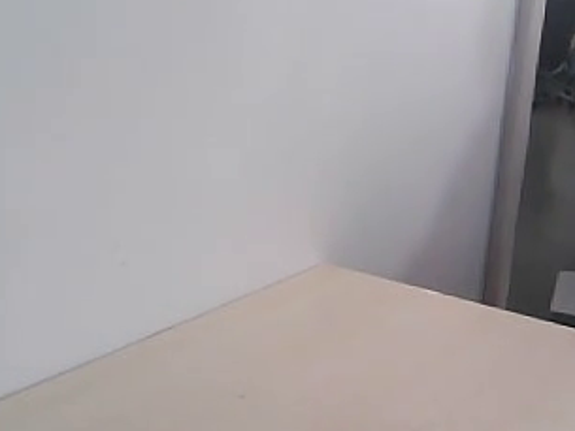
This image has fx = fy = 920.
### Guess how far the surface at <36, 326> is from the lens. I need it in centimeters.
72.5 cm.

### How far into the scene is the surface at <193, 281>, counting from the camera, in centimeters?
86.6 cm.

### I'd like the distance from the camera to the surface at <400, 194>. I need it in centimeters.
119.2 cm.

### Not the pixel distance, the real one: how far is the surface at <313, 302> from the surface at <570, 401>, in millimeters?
295 mm.

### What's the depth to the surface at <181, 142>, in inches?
32.2 in.

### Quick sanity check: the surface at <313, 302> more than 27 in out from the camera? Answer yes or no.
Yes.

